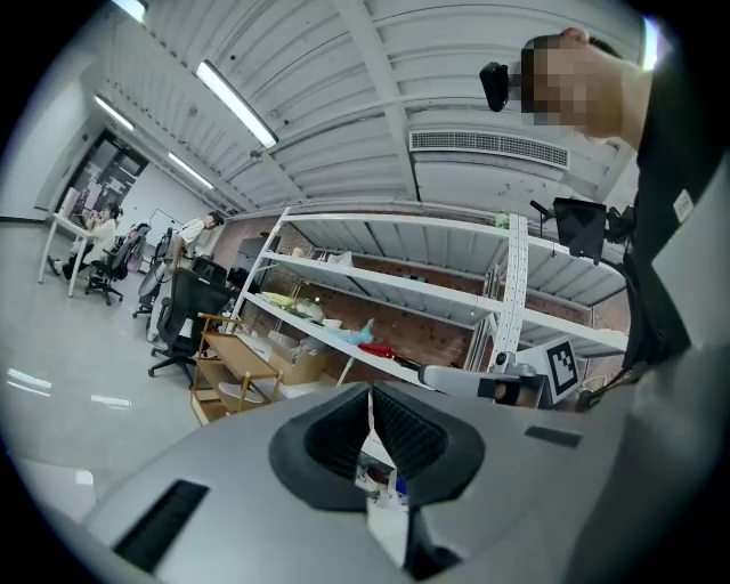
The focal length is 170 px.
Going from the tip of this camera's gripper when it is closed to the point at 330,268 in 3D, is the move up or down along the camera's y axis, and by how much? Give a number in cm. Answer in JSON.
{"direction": "up", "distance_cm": 22.1}

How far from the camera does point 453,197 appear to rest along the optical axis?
4.730 ft

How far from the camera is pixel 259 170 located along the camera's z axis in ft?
7.769

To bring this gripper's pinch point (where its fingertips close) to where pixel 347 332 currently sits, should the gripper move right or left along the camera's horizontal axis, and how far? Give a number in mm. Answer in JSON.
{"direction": "left", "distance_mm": 130}

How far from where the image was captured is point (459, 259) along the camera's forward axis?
48.24 inches

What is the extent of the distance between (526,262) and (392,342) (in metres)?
1.123

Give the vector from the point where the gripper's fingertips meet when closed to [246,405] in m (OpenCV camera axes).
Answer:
(-0.699, 0.586, 0.653)

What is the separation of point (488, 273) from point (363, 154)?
5.967 feet

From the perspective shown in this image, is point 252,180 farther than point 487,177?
Yes

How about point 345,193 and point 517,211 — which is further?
point 345,193

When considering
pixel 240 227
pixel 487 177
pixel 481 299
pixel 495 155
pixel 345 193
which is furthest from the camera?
pixel 240 227

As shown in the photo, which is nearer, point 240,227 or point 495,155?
point 495,155

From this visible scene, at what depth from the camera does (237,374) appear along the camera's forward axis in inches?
27.69

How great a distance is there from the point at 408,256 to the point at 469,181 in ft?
2.819

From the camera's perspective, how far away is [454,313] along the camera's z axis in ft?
3.535

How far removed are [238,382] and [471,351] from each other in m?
1.645

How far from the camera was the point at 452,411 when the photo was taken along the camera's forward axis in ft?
0.216

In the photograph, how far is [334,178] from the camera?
218.1 cm

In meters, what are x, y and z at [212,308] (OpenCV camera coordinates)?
(-1.324, 0.123, 1.175)

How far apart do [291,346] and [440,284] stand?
131.9 centimetres

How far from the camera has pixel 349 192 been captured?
2.366 meters

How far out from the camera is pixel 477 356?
1.067 metres

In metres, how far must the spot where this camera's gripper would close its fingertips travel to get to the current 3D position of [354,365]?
1.501

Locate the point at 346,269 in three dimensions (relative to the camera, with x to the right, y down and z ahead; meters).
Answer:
(-0.132, -0.151, 1.047)

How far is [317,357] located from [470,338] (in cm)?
116.3

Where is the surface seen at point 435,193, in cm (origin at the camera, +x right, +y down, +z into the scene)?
(66.2, -99.3, 148.4)

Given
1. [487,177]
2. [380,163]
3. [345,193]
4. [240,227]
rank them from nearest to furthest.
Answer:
[487,177] → [380,163] → [345,193] → [240,227]
